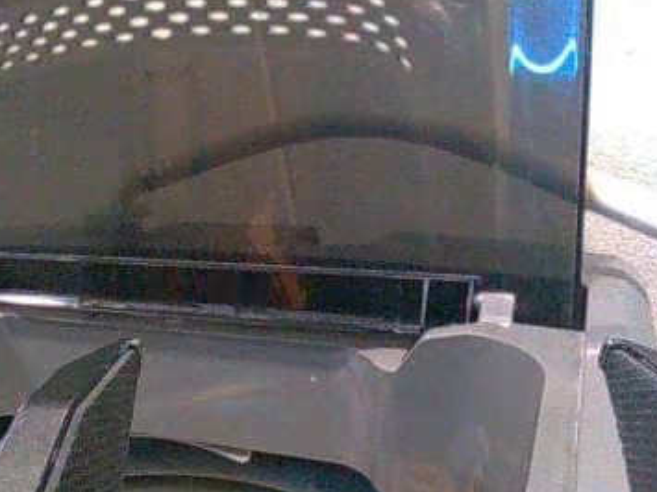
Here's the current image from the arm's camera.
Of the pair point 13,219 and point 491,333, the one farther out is point 13,219.
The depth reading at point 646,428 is 10 centimeters.
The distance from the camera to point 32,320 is 43 centimeters.
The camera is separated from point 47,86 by 43 centimeters.
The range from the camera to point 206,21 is 39 centimeters.
